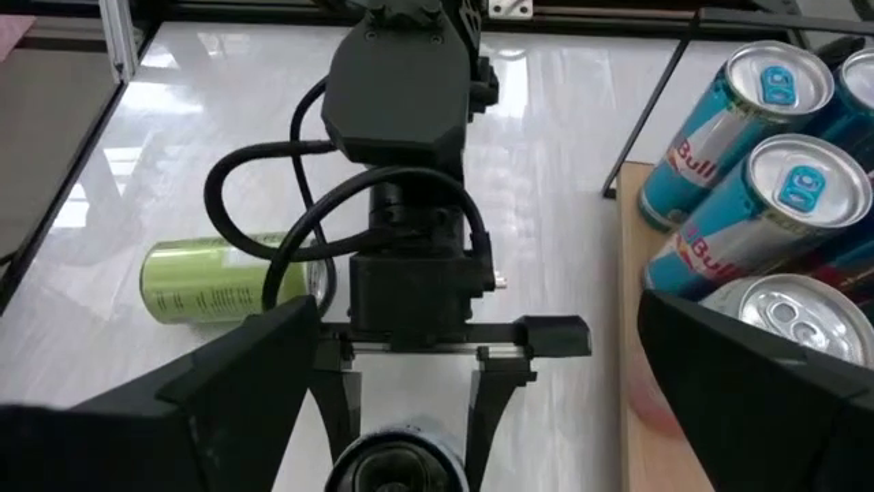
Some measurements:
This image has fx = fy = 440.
Input: how much to nudge the hand left or right for the green can at (201, 278)
A. right: 17.6 centimeters
B. left: 17.6 centimeters
Output: B
Input: What's the camera's distance to the white can at (794, 306)?
A. 5.6 centimeters
B. 18.8 centimeters
C. 8.4 centimeters
D. 12.6 centimeters
Output: B
Input: so is the white can at (794, 306) left of the tool tip or what
A. Yes
B. No
Output: B
Input: In the direction the gripper is pointing, how far off is the green can at (201, 278)?
A. 40.8 centimeters
B. 18.9 centimeters
C. 8.7 centimeters
D. 4.0 centimeters
Output: B
